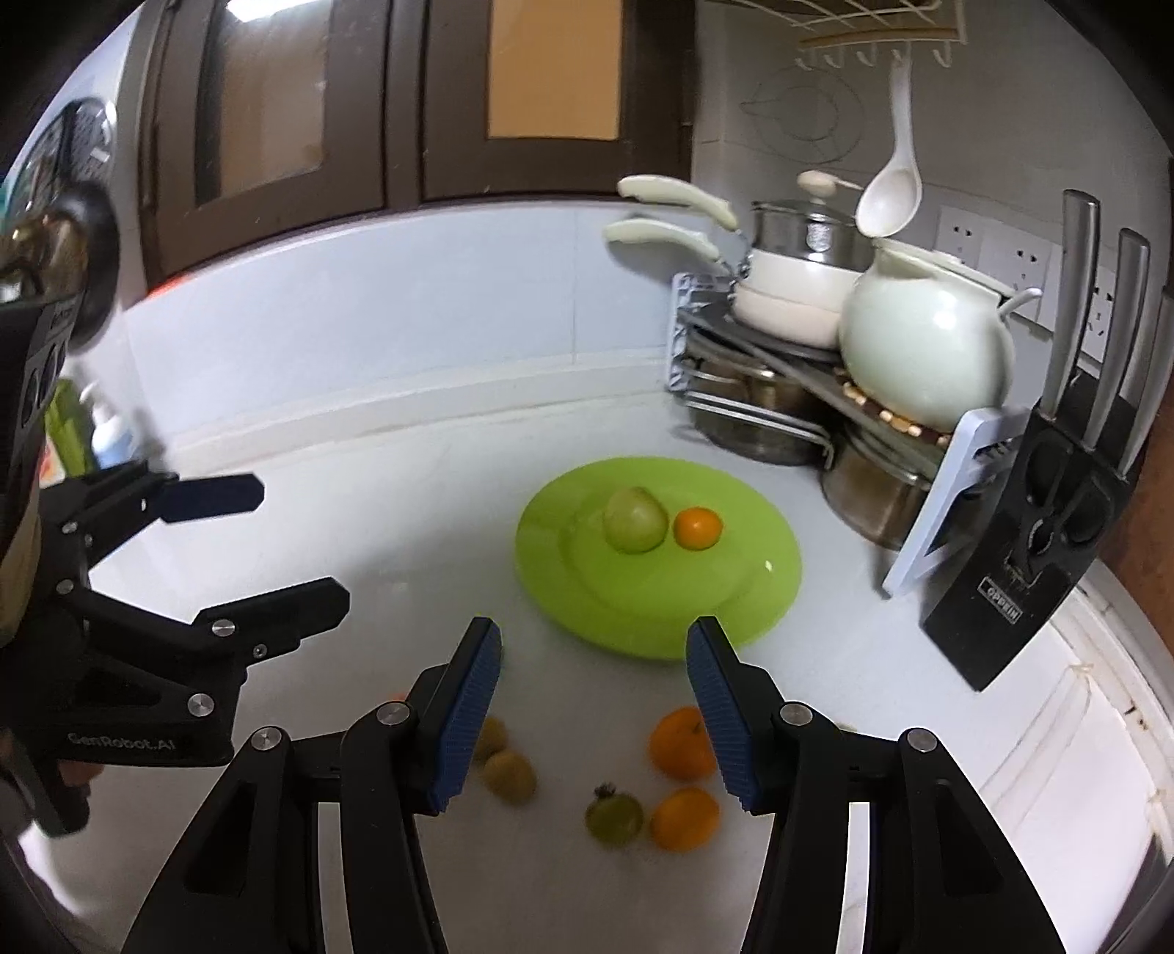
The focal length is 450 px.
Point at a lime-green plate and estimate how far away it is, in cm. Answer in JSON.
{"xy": [633, 604], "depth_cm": 30.4}
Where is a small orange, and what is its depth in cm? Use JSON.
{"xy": [687, 820], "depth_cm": 17.0}
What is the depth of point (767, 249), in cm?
38.3
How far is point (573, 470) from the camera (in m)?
0.407
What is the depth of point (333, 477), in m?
0.426
